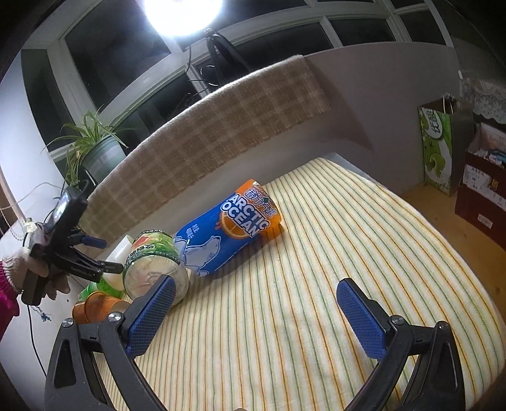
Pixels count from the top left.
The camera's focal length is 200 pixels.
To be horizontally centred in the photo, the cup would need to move right.
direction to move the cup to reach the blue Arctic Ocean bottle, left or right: right
